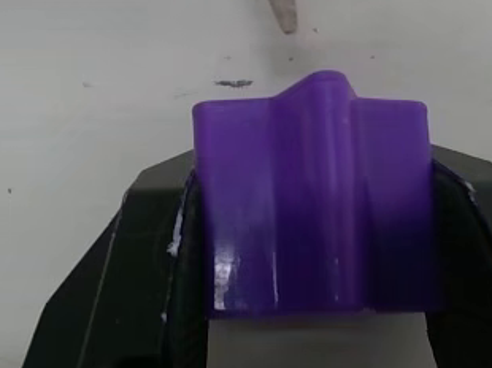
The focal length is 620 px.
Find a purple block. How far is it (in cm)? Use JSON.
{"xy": [315, 173], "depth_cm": 7.8}
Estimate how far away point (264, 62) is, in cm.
10.9
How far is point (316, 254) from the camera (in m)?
0.08
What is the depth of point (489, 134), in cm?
10.4
